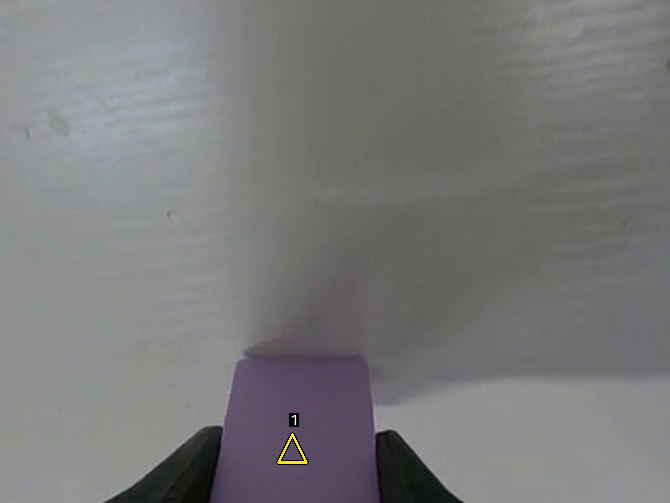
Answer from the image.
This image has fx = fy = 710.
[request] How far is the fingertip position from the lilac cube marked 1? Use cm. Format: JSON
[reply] {"result_cm": 1.4}
